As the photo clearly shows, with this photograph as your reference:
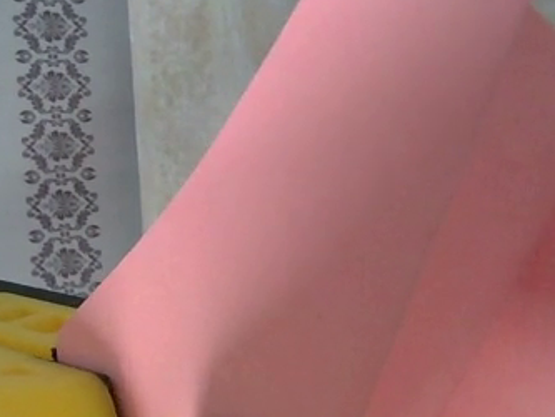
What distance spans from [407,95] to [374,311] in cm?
2.5

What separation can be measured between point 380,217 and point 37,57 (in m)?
0.64

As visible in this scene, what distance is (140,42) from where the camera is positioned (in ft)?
1.91

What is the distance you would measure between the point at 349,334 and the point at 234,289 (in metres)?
0.02

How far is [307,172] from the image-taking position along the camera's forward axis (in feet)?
0.27

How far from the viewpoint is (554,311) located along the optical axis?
0.15 m

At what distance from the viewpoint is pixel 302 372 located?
8.2 centimetres

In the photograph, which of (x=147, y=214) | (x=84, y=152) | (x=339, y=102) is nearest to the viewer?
(x=339, y=102)

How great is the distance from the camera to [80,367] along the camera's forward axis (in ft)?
0.35

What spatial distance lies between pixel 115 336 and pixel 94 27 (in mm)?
617

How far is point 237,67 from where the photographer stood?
36.7cm

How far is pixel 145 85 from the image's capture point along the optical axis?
58.3 centimetres

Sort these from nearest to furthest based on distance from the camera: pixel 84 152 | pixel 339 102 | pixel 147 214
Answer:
pixel 339 102, pixel 147 214, pixel 84 152

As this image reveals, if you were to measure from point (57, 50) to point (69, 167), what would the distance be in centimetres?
11.7

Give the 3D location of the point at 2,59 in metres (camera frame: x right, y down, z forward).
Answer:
(-0.268, -0.145, 0.629)

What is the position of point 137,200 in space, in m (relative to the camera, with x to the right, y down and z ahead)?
(-0.147, -0.008, 0.686)

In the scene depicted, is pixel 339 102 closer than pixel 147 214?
Yes

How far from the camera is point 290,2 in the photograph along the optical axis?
0.30 meters

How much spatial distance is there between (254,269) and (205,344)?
0.54 inches

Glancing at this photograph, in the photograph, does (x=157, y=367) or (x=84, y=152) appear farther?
(x=84, y=152)

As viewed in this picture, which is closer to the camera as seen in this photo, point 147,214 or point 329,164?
point 329,164

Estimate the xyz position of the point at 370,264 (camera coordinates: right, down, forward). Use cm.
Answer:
(1.1, 0.6, 7.6)

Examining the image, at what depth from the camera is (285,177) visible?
0.08m
